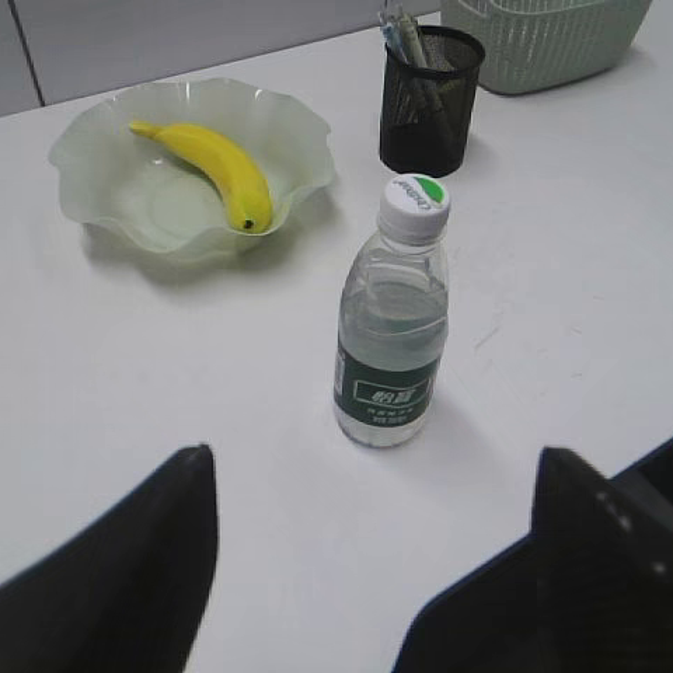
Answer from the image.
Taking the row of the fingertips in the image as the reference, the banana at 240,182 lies above it.
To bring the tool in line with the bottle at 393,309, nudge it right.
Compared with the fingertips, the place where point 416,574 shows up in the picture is lower.
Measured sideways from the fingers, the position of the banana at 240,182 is 9.1 cm left.
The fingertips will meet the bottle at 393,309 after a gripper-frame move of 1.3 cm right, 4.3 cm down and 20.4 cm forward.
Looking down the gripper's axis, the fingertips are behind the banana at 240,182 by 40.3 cm.
